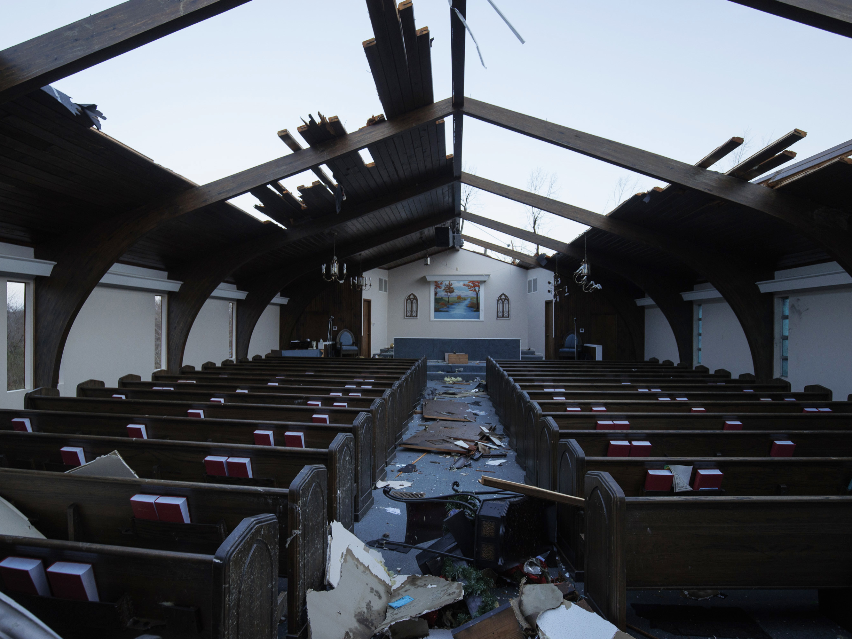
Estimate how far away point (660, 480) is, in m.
2.697
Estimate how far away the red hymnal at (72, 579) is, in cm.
150.9
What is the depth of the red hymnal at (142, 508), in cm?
203.7
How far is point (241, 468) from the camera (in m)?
2.811
